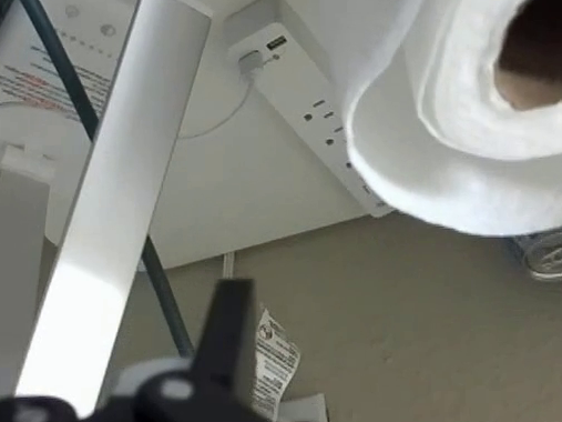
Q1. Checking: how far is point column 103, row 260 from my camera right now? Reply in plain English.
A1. Looks like 35.1 centimeters.

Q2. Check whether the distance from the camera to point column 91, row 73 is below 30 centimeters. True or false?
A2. False.

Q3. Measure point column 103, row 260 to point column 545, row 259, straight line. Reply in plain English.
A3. Roughly 31.2 centimeters in a straight line.

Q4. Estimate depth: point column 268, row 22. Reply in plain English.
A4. It's 49.6 centimeters away.

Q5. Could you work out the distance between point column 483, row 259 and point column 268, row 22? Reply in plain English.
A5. Roughly 24.7 centimeters.

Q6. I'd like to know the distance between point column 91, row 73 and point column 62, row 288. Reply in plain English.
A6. About 22.4 centimeters, straight-line.

